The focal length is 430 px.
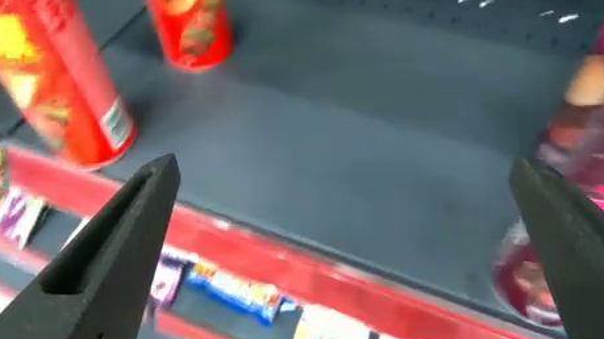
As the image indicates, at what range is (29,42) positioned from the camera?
254mm

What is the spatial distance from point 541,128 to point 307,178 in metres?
0.21

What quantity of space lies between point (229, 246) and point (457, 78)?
26.4cm

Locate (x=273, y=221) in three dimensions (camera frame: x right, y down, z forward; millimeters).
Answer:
(-21, 38, 317)

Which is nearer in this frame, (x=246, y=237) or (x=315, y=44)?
(x=246, y=237)

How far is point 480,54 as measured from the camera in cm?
43.1

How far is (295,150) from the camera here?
359mm

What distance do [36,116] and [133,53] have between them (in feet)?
0.56

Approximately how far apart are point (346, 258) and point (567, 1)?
1.035 feet

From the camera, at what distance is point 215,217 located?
320 millimetres

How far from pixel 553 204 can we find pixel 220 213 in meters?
0.25

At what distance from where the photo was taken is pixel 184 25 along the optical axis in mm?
387

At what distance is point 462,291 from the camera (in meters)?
0.28

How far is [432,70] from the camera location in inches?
16.48

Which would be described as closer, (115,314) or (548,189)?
(115,314)

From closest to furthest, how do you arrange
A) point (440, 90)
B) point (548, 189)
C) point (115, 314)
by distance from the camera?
point (115, 314) < point (548, 189) < point (440, 90)

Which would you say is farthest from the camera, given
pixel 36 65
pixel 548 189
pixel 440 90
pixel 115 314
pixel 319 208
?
pixel 440 90

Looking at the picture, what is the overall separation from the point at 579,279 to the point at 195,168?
0.30 m

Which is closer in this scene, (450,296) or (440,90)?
(450,296)

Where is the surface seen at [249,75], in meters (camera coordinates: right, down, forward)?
(-0.050, -0.089, 0.419)

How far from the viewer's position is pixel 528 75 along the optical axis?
410 millimetres

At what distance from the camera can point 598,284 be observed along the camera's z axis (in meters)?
0.08

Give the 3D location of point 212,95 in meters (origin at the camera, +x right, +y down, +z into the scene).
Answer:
(-0.082, -0.068, 0.403)
